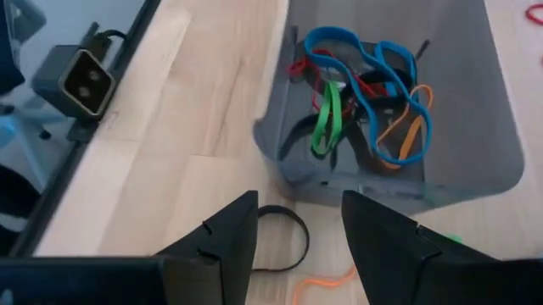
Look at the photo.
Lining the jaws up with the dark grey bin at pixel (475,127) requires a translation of 114 mm right and 12 mm up.
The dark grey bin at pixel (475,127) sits 167 mm from the camera.
